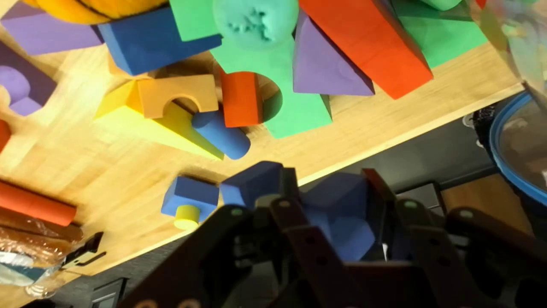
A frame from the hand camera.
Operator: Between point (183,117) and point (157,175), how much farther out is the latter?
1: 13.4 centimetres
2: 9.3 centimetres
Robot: 1: 13.4 centimetres
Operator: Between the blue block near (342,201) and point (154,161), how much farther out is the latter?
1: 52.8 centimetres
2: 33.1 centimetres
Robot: 2: 33.1 centimetres
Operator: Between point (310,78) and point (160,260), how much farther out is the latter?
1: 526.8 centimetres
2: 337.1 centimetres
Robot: 2: 337.1 centimetres
